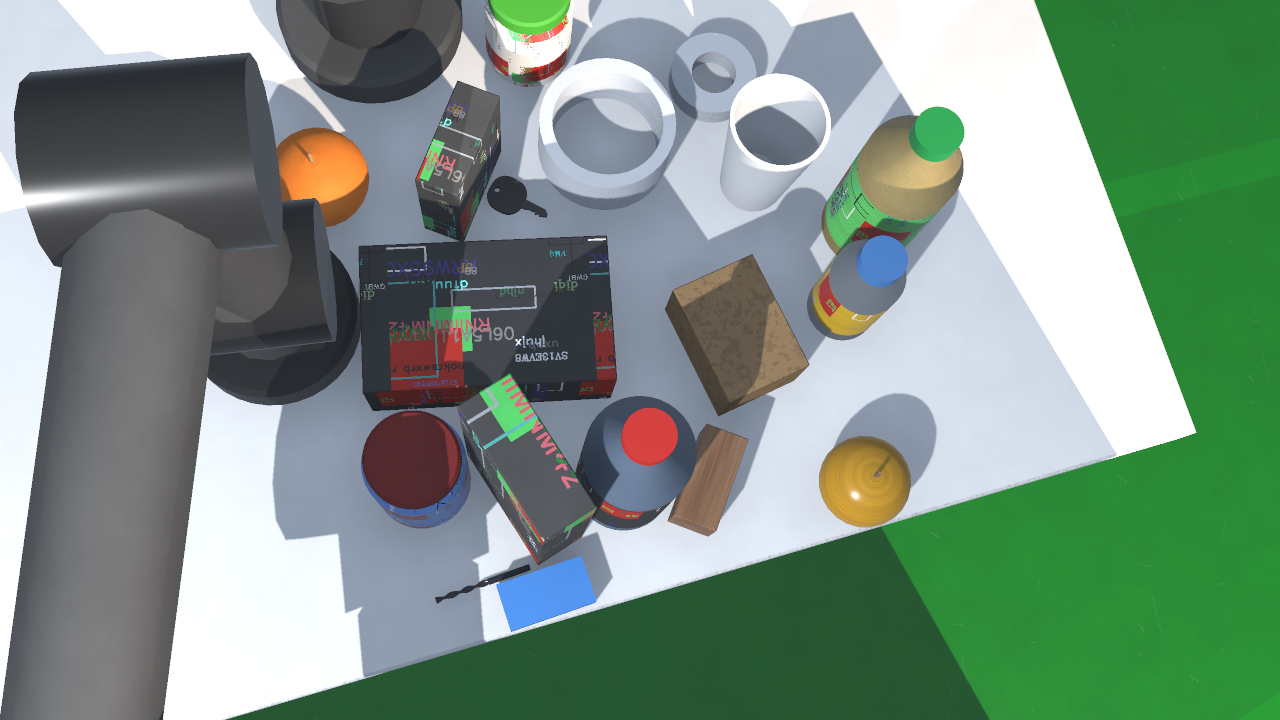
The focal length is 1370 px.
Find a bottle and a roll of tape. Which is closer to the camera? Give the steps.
Bottle: pixel (858, 287), depth ≈ 86.9 cm
Roll of tape: pixel (618, 88), depth ≈ 96.5 cm
Comparison: 86.9 < 96.5
Answer: bottle
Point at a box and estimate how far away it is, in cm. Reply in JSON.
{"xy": [459, 161], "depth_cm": 86.2}
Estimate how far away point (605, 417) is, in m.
0.79
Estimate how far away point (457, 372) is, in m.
0.87
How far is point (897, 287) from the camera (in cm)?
87.4
